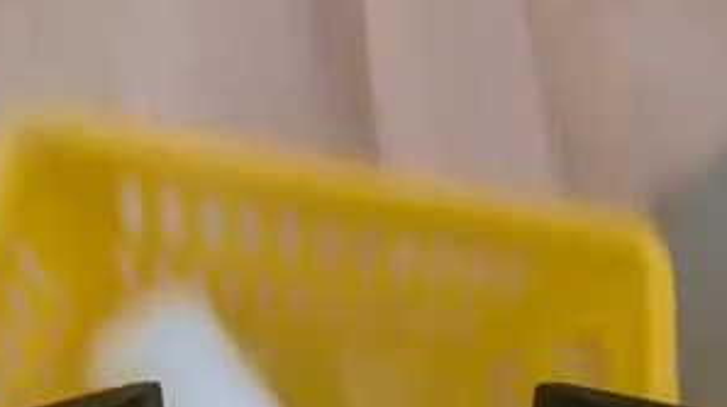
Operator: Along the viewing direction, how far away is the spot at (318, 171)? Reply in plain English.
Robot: Somewhere near 0.127 m.
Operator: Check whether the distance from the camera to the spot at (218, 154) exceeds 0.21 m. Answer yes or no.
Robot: no
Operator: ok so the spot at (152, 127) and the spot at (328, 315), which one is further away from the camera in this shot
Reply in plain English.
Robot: The spot at (152, 127) sits farther back.
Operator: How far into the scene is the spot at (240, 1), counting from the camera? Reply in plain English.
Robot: It's roughly 0.203 m from the lens.
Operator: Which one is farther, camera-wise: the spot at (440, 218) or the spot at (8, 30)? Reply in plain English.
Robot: That would be the spot at (8, 30).
